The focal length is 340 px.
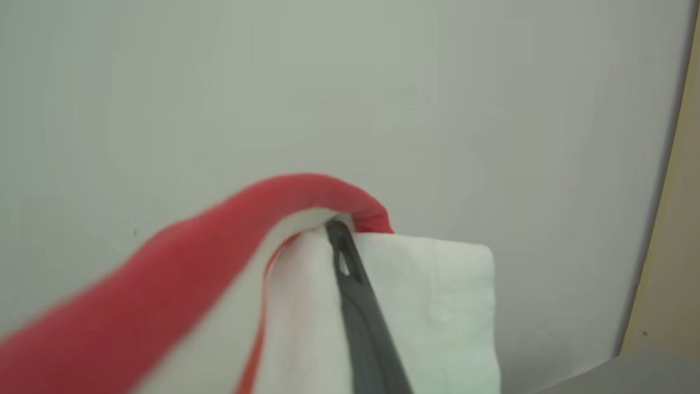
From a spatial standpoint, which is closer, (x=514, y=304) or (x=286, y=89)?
(x=286, y=89)

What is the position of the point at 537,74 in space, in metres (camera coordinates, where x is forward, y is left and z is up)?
(0.646, -0.348, 0.227)

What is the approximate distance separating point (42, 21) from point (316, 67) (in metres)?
0.324

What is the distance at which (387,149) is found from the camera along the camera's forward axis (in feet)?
1.792

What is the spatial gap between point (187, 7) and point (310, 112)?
19.8cm

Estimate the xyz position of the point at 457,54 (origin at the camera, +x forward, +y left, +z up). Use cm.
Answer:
(56.2, -17.4, 23.2)

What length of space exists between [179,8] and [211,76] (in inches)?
3.34

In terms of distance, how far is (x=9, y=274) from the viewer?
14.73 inches

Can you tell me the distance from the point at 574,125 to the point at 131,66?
790 mm

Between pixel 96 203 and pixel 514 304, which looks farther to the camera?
pixel 514 304

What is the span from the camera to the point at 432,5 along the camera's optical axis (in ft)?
1.726

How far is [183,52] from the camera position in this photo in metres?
0.411

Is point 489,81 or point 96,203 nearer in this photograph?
point 96,203

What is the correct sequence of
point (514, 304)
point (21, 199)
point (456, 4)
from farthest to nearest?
point (514, 304) > point (456, 4) > point (21, 199)

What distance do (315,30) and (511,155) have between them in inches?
16.89

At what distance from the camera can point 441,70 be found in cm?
55.5

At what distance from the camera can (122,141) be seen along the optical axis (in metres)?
0.402

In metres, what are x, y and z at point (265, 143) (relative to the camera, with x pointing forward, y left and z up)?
(0.472, 0.119, 0.076)

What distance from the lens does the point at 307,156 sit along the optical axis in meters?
0.498

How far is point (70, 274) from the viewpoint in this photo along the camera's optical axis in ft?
1.316

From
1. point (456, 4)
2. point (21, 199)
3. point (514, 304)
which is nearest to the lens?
point (21, 199)

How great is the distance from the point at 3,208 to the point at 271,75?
0.366 m

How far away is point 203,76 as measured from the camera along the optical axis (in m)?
0.425
